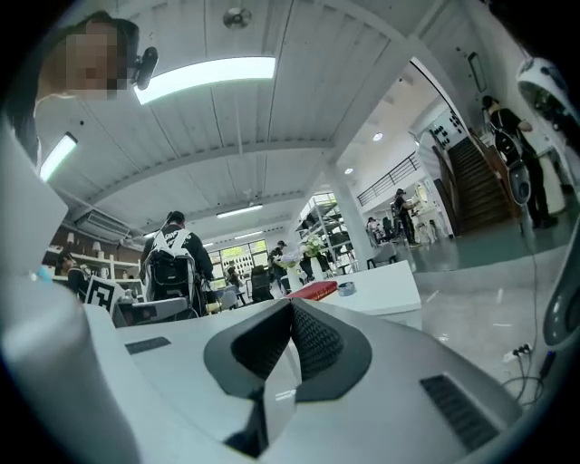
The point at (241, 258): more than 9 metres from the lens or not? Answer: no
Tell me the distance from the camera to the point at (268, 163). Answer: 2.51 metres
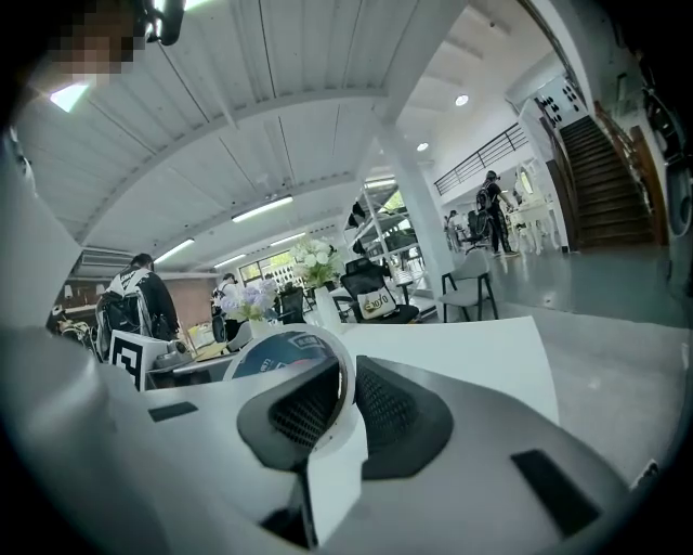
The point at (445, 355): more than 0.18 metres from the lens or not? Answer: yes
Tell me the distance from the camera to the point at (468, 180). Answer: 5.02 metres
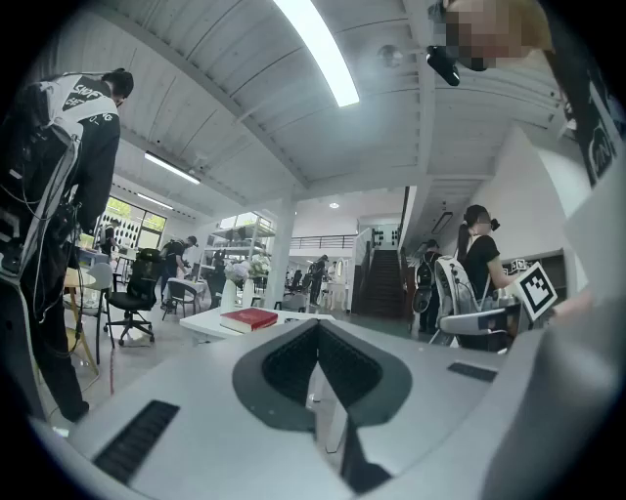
The point at (325, 159): more than 5 metres from the lens or not? Answer: no
Tell me the distance from the camera to the point at (213, 275). Answer: 1.82 metres
